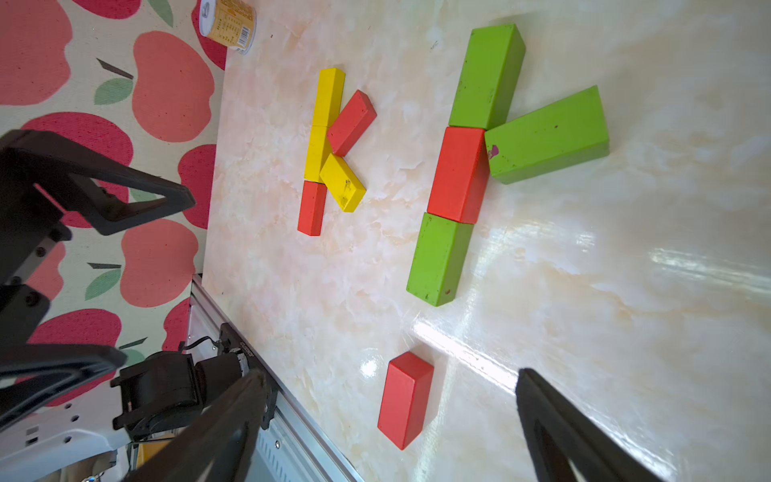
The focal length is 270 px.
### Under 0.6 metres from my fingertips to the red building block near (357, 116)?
yes

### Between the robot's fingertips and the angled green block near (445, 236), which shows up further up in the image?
the angled green block near (445, 236)

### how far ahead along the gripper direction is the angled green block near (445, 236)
0.114 metres

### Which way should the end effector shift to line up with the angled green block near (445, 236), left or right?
right

